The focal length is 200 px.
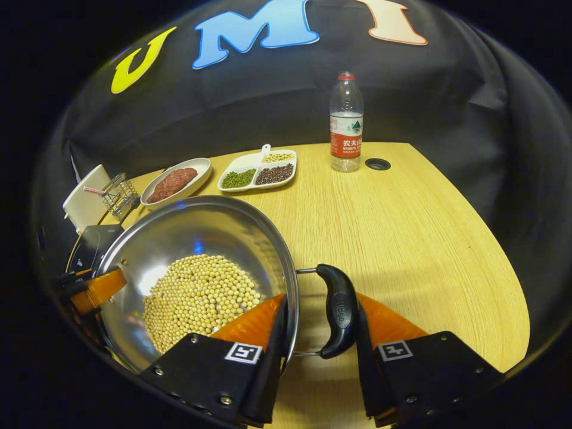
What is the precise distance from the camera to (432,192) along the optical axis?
26.4cm

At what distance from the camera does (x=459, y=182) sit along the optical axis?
410mm

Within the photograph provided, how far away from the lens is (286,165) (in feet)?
1.293

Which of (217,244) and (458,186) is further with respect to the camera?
(458,186)

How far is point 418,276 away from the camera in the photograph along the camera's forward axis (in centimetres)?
16.6

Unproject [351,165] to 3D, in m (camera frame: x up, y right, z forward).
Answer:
(0.106, 0.122, 0.339)

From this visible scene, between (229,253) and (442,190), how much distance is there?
372mm

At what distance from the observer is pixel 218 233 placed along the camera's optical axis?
0.228 m

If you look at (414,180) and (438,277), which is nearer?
(438,277)

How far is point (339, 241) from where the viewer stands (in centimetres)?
23.2

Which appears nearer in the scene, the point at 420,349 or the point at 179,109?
the point at 420,349

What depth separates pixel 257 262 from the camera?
197mm

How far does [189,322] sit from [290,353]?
5.88 inches

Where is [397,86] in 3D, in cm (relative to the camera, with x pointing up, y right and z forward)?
(36.8, 25.6, 31.1)

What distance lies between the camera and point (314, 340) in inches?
5.57

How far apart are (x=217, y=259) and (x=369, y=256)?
18.7 cm

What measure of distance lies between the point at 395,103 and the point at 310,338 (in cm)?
55.8
